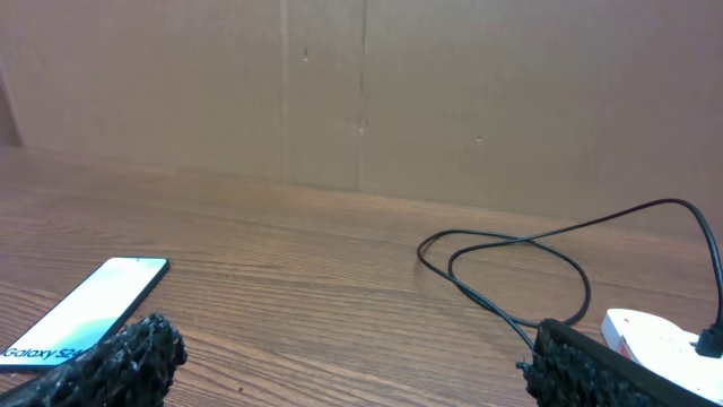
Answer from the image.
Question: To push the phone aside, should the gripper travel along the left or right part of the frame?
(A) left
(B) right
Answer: A

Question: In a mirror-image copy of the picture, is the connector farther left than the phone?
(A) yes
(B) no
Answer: A

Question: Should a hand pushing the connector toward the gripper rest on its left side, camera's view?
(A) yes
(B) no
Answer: B

